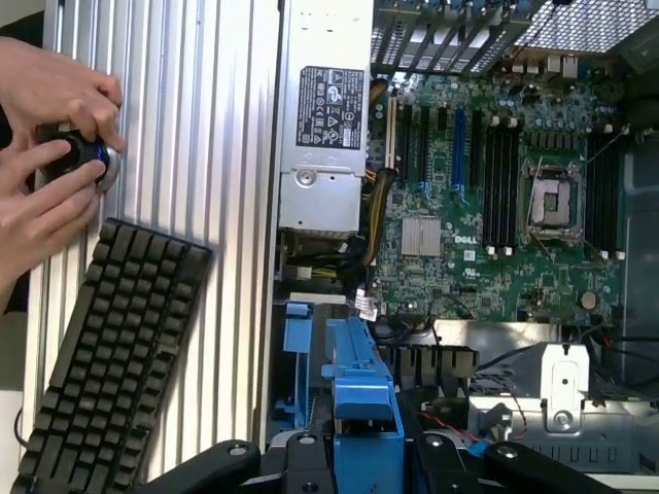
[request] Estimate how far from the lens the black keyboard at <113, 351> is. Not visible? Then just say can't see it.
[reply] about 0.446 metres
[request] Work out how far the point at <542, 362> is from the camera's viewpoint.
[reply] about 0.392 metres
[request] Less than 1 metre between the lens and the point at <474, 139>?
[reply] yes
